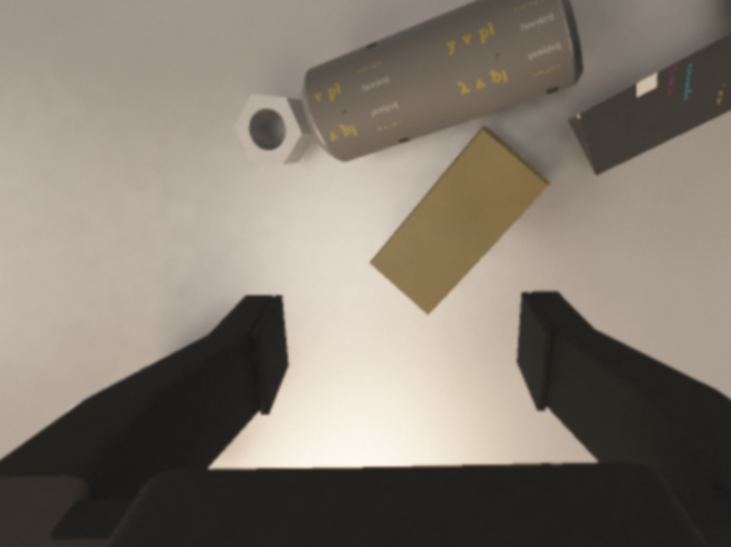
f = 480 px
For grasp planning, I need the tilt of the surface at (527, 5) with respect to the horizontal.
24 deg

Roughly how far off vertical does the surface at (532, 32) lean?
87 deg

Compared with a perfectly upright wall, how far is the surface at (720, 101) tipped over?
27 deg

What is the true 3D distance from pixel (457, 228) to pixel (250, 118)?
139 mm

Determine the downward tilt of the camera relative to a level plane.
65 deg

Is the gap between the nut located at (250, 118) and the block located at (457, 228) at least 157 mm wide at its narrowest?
nope

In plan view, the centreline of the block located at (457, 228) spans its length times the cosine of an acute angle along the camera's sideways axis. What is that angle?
52 deg

